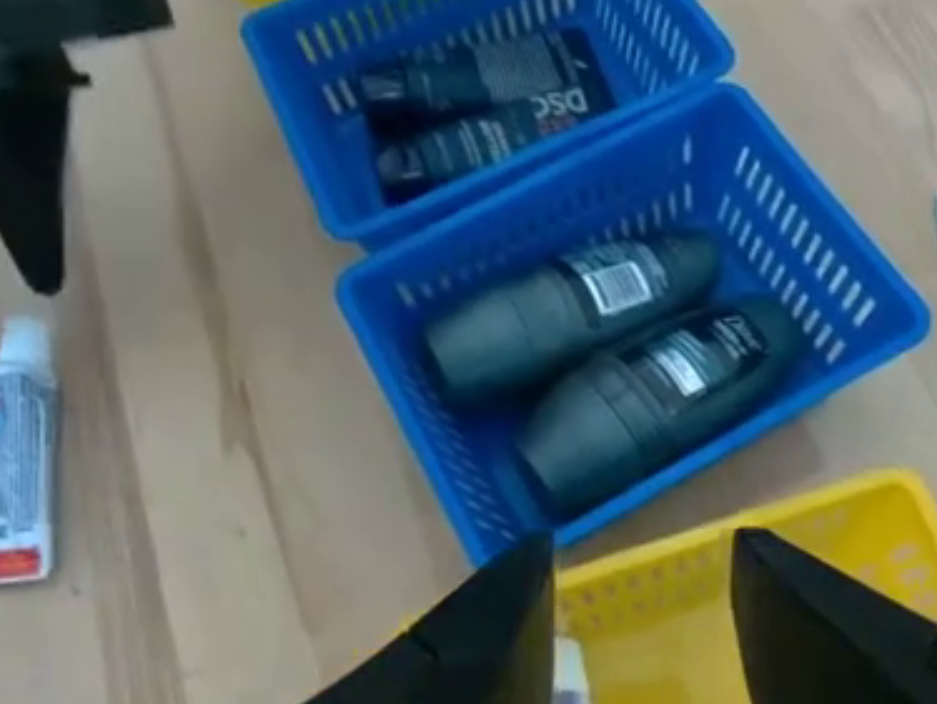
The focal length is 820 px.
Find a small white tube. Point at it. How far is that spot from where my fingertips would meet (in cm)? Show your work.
Where the fingertips would meet: pixel (641, 563), depth ~ 10.9 cm
Small white tube: pixel (3, 557), depth ~ 28.9 cm
Ahead = object depth - fingertip depth = 28.9 - 10.9 = 18.0 cm
Right of the fingertips ~ -21.1 cm
Down from the fingertips ~ 2.9 cm
Total distance = sqrt(ahead**2 + right**2 + down**2) = sqrt(18.0**2 + (-21.1)**2 + 2.9**2) = 27.9 cm
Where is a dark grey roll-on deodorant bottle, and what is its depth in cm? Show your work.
Pixel: (534, 326)
Opposite edges: (551, 262), (595, 349)
Apparent size = sqrt((595 - 551)**2 + (349 - 262)**2) = 97 px
Actual size ~ 3.4 cm
Depth = focal length * actual size / apparent size = 820 * 3.4 / 97 = 28.7 cm
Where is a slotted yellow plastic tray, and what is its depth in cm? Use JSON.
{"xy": [645, 602], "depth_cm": 25.1}
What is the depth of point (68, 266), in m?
0.340
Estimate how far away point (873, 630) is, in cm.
7.4
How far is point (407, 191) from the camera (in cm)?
31.0
